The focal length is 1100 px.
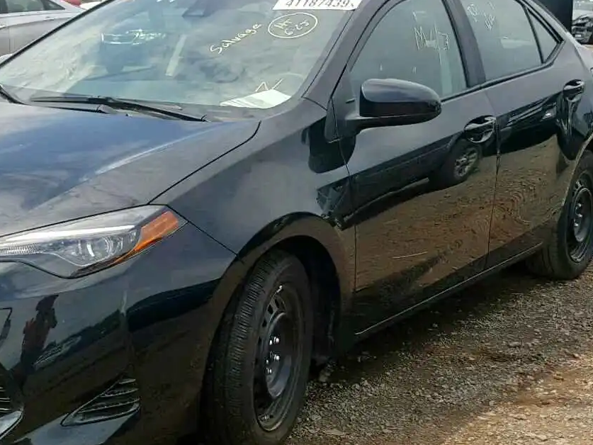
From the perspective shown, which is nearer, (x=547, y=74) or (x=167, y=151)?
(x=167, y=151)

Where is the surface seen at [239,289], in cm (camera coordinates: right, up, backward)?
(-18, -20, -336)

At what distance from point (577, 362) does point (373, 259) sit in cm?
125

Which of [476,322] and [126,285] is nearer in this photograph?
[126,285]

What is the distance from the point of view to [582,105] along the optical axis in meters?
5.74

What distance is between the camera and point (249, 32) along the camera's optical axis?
14.1ft

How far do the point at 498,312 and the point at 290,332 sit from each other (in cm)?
201

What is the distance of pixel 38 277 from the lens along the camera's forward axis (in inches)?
117

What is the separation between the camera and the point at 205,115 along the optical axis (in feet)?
12.4

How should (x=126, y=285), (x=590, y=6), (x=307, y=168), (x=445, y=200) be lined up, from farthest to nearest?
1. (x=590, y=6)
2. (x=445, y=200)
3. (x=307, y=168)
4. (x=126, y=285)

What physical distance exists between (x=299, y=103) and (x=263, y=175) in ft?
1.44

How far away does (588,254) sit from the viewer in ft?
20.0

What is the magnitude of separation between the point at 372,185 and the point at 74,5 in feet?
53.6

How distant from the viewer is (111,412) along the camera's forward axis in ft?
10.2

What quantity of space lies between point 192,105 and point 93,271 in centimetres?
105

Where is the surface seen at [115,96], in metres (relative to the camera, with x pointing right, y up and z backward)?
(-0.68, 0.47, -4.05)

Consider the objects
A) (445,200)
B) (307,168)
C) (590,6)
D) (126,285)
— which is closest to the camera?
(126,285)

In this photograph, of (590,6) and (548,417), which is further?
(590,6)

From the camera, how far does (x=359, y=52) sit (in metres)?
4.16

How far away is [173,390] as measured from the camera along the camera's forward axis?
10.5 ft

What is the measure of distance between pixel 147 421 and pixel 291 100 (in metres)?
1.28

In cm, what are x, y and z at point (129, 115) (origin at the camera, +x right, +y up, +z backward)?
(-59, 38, -382)

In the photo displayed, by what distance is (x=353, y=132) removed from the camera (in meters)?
3.94
